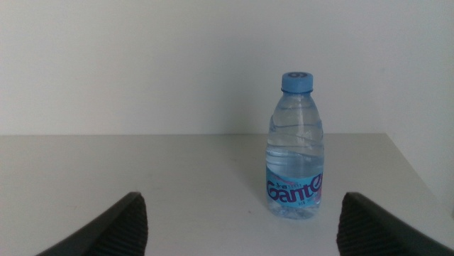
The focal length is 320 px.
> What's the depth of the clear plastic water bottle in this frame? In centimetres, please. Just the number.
34
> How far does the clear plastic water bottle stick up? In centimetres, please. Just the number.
16
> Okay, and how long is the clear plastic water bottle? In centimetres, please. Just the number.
16
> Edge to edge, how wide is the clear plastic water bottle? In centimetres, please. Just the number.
6
